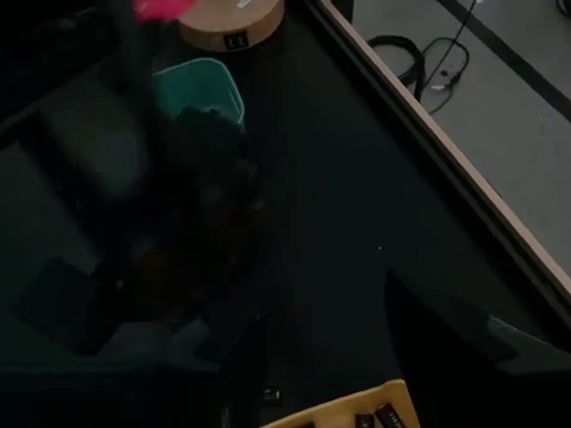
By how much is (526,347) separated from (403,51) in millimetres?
1696

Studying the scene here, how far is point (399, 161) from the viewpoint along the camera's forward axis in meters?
0.40

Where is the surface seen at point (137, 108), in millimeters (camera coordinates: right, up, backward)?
(-56, 40, -148)

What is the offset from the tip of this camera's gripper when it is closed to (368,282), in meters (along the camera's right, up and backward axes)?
(0.062, -0.041, -0.234)

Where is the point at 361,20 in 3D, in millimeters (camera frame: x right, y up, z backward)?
(328, 838, -1681)

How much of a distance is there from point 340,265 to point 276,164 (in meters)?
0.13

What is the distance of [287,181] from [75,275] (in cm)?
21.8

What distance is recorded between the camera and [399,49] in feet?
5.13

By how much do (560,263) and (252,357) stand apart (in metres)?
1.37

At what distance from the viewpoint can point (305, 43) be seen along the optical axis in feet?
1.58

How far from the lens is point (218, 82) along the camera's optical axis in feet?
1.34

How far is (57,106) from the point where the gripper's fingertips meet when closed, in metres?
0.11

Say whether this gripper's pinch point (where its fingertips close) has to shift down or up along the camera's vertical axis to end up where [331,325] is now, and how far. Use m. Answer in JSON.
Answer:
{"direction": "down", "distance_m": 0.075}

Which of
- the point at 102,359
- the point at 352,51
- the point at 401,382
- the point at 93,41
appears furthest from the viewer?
the point at 352,51

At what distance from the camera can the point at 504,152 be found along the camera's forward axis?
133.3 centimetres

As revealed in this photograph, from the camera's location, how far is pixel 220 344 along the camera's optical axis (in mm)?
65

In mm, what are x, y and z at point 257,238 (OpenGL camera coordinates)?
(-26, -23, -371)

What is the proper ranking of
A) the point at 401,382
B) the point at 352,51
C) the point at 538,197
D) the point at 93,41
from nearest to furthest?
the point at 93,41 → the point at 401,382 → the point at 352,51 → the point at 538,197

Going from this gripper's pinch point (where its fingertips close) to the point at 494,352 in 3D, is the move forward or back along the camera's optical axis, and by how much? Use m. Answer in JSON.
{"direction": "back", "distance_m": 0.048}

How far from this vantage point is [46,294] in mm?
229

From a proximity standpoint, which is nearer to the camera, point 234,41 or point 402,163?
point 402,163

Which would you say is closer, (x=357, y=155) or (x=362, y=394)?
(x=362, y=394)

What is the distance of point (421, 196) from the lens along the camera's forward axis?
375 millimetres

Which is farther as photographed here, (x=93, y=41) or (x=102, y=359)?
(x=102, y=359)

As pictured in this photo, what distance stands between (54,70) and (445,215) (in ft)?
1.08

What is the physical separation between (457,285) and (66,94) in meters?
0.32

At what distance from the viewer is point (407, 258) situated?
0.35m
